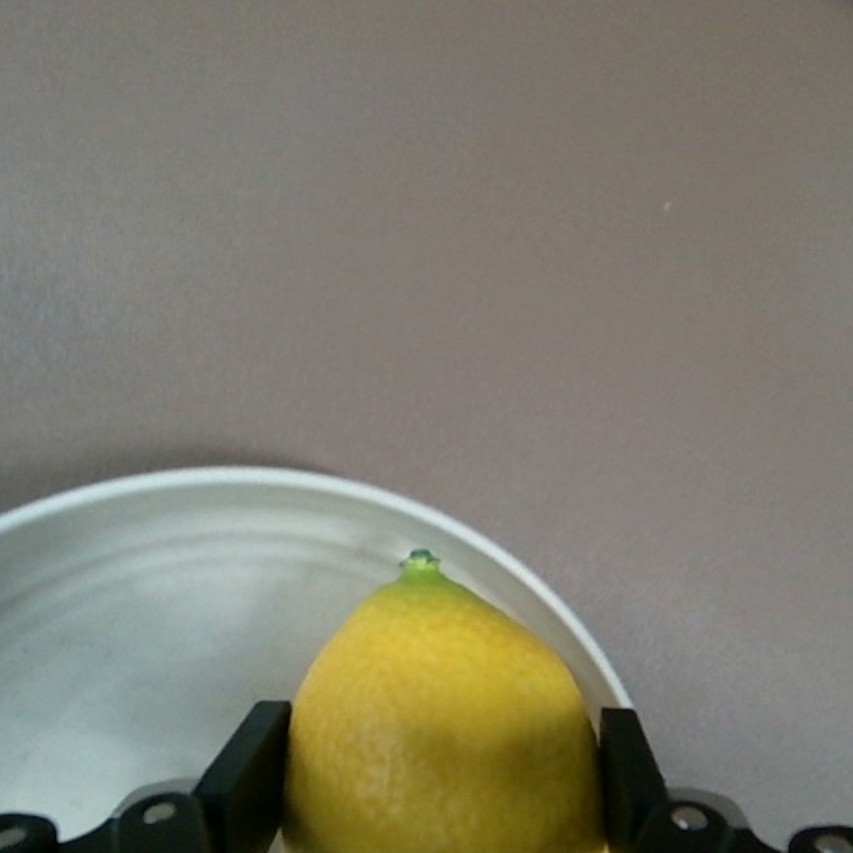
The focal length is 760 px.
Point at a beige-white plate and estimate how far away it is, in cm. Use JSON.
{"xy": [65, 657], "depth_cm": 15.7}
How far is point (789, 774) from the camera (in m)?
0.221
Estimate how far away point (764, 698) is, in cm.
21.9
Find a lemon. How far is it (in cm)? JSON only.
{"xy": [441, 783], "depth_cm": 12.4}
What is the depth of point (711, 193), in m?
0.219
